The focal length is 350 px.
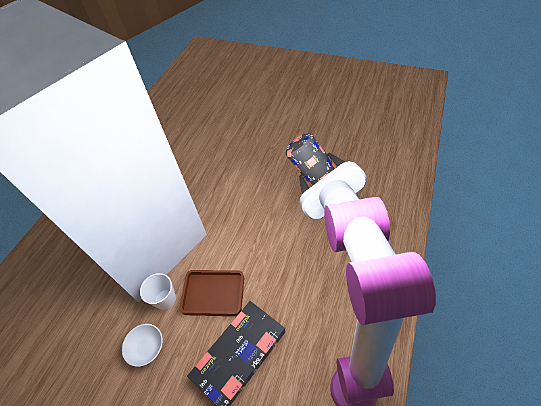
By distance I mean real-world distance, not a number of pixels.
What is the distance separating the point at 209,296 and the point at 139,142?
45.5cm

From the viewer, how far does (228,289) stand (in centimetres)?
94.6

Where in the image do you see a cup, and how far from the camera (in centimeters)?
(158, 291), 94.7 centimeters

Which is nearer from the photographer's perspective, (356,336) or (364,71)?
(356,336)

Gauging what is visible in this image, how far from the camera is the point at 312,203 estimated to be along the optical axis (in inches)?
26.13

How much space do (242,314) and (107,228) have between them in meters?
0.377

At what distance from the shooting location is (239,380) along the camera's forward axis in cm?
78.7

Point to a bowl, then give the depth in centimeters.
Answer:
(142, 345), 87.5 centimeters

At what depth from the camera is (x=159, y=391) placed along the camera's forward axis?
816 millimetres

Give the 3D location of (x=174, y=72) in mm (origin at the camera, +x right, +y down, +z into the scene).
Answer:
(-420, -572, 1549)

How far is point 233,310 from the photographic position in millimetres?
913

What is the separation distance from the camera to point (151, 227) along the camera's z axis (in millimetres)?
834

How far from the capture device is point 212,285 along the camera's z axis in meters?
0.957

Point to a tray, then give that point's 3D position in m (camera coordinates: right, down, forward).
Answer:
[212, 293], at (-0.155, 0.242, 0.943)

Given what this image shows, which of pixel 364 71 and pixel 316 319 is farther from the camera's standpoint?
pixel 364 71

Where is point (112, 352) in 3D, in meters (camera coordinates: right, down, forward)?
(-0.392, 0.370, 0.875)

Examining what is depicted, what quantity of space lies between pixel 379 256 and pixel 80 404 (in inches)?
31.04

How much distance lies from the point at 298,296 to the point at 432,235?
138.7 cm

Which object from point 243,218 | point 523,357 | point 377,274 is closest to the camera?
point 377,274

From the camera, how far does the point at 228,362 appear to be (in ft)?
2.661

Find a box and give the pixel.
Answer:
[237, 355]
